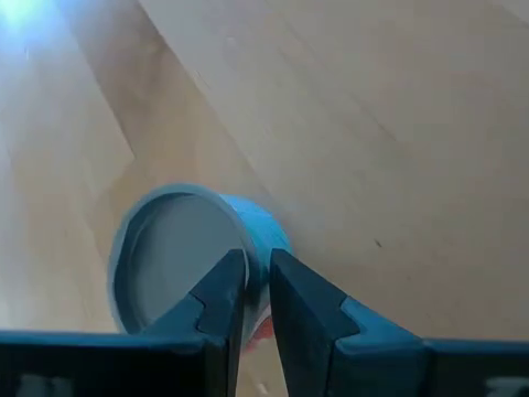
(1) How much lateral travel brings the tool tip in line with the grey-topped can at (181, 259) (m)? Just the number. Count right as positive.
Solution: -0.024
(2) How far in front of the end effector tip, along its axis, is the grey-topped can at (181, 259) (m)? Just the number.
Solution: 0.012
